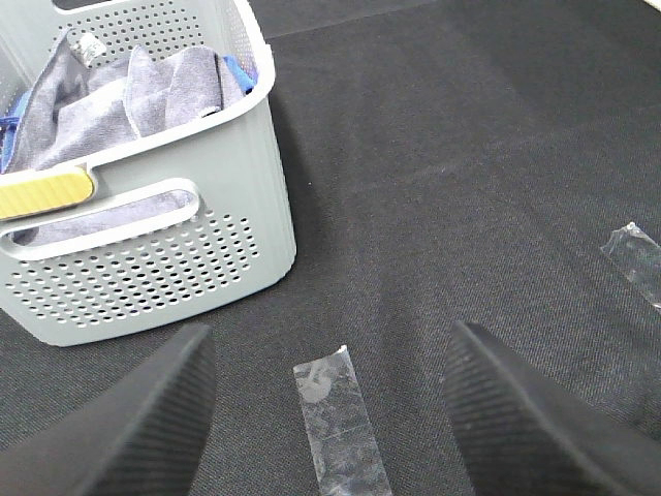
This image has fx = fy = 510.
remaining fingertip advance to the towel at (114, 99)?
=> 39.2 cm.
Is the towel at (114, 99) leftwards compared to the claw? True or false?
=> True.
